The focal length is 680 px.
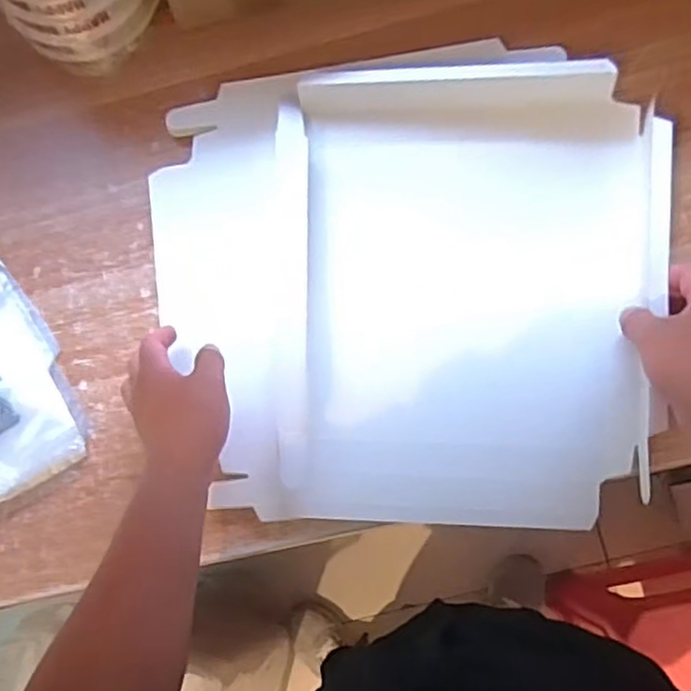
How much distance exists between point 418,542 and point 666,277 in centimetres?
96.4

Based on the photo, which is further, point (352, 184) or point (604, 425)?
point (352, 184)

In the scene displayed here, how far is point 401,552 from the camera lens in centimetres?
133.9

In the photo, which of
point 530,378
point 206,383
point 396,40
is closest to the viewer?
point 206,383

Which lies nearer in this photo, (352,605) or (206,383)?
(206,383)

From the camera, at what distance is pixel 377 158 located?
58.3 cm

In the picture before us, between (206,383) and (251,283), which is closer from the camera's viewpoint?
(206,383)

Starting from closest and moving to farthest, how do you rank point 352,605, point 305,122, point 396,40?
1. point 305,122
2. point 396,40
3. point 352,605

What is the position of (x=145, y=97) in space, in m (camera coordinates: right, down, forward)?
(-0.169, -0.202, 0.614)

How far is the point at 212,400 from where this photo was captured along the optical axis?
18.04 inches

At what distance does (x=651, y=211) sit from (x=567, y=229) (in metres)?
0.06

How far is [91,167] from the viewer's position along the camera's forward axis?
60.6 cm

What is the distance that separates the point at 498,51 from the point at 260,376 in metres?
0.32

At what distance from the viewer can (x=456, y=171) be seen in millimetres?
579

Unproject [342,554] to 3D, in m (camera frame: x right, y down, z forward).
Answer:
(-0.006, 0.420, 1.310)

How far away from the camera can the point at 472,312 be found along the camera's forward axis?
0.56 meters

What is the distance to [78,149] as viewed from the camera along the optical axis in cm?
60.9

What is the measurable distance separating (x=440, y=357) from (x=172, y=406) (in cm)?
21.5

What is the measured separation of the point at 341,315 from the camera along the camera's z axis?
1.823 feet

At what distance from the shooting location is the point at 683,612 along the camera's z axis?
3.003 feet

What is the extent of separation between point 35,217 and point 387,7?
1.131ft

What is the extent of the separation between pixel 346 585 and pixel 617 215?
960 mm

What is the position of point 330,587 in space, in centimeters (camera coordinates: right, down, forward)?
(-2.9, 47.6, 127.5)
